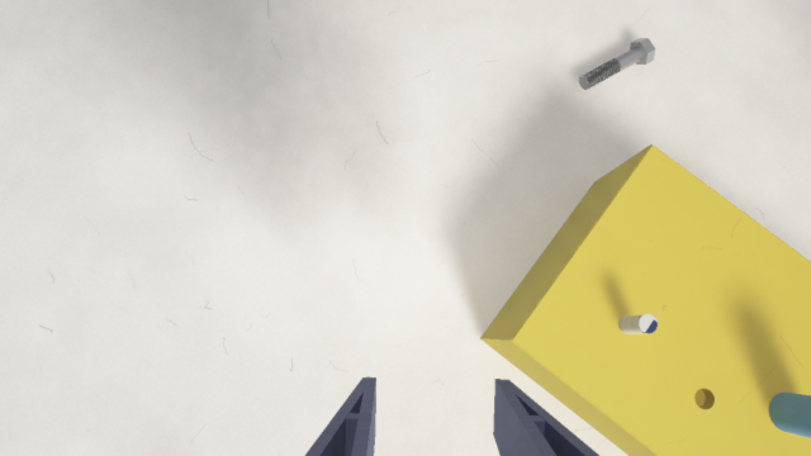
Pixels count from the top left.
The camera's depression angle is 79°.
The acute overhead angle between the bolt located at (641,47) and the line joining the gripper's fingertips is 31°.
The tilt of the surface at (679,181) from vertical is 90°.
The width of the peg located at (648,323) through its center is 0.2 inches.
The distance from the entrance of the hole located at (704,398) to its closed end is 0.2 inches.
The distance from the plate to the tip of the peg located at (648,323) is 0.5 inches.
